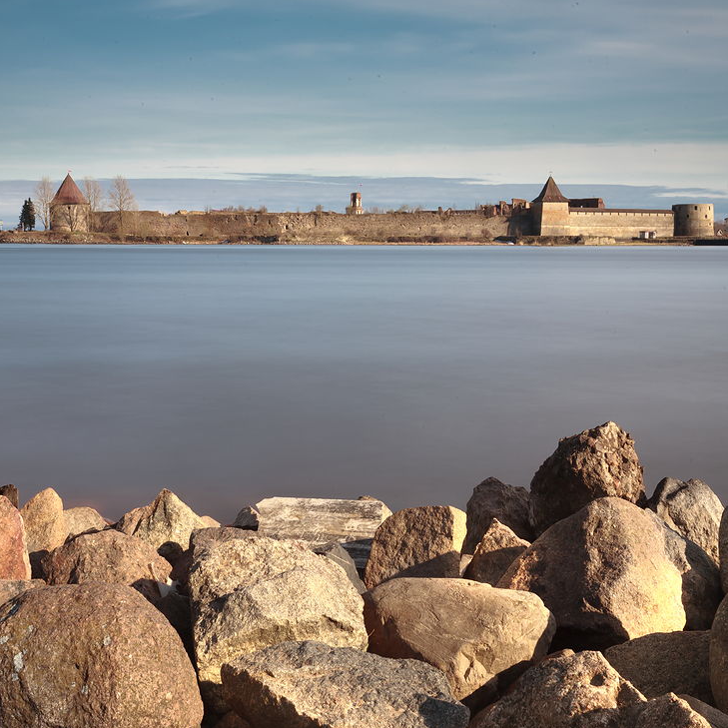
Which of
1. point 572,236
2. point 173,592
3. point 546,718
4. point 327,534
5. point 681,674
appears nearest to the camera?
point 546,718

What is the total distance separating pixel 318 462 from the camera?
817cm

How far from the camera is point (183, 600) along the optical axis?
10.9 feet

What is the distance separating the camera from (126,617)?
2.51 meters

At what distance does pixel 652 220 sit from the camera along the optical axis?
79.0 m

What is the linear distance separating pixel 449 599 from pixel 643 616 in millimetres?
719

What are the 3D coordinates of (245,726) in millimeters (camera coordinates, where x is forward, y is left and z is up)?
(2712, 351, -1070)

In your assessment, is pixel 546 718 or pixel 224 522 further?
pixel 224 522

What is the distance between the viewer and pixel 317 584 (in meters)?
3.06

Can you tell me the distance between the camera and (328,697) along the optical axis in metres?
2.51

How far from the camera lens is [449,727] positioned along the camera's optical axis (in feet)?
8.05

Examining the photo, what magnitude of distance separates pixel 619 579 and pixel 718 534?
1327 millimetres

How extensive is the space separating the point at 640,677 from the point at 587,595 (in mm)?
480

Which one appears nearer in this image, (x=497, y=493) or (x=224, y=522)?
(x=497, y=493)

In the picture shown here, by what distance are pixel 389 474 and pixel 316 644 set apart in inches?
200

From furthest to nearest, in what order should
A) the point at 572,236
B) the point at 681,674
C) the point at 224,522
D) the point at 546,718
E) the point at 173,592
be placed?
the point at 572,236
the point at 224,522
the point at 173,592
the point at 681,674
the point at 546,718

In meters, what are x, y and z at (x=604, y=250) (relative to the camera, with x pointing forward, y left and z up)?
(69.86, -18.20, 8.60)

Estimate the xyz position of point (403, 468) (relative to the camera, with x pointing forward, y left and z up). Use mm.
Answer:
(7946, -344, -905)

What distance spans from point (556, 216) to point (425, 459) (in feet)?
227

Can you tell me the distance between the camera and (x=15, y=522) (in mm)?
3619

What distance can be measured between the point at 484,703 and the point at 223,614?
903mm

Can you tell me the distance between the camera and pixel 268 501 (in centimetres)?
506

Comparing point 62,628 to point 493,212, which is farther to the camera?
point 493,212
